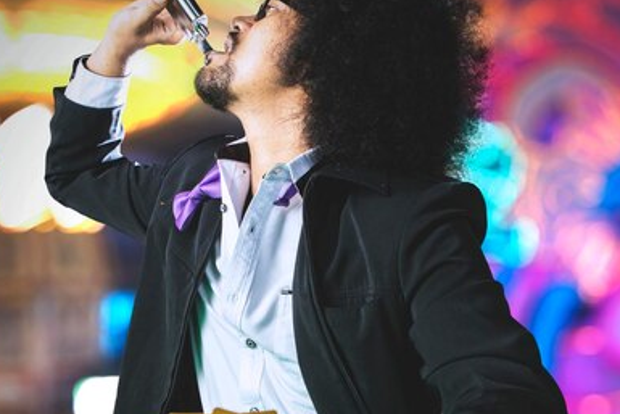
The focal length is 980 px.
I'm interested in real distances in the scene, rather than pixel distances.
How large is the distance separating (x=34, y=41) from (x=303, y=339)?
301cm

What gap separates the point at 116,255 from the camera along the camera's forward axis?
159 inches

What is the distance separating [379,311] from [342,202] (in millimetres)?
200

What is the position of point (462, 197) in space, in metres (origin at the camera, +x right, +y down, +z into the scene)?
(0.23, -0.01, 1.47)

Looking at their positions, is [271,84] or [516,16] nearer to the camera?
[271,84]

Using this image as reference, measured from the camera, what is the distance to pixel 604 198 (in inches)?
151

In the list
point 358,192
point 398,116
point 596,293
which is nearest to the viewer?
point 358,192

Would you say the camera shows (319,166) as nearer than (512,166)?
Yes

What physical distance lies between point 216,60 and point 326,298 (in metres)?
0.51

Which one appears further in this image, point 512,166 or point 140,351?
point 512,166

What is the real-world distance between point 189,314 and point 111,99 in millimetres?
555

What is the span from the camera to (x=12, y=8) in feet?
13.6

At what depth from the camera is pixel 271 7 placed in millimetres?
1848

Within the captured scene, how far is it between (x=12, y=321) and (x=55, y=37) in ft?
3.89

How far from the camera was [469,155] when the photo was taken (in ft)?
7.06

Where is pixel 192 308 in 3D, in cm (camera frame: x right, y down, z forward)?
(-20, 17, 164)

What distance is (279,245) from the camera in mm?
1641

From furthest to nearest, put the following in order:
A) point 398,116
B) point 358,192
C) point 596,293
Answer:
point 596,293
point 398,116
point 358,192

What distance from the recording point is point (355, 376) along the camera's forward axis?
4.78 feet

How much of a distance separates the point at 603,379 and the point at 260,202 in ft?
8.27

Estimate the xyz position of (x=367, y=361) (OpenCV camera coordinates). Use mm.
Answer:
(87, 231, 1452)

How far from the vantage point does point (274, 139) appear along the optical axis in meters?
1.75

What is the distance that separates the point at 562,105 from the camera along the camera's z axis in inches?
154
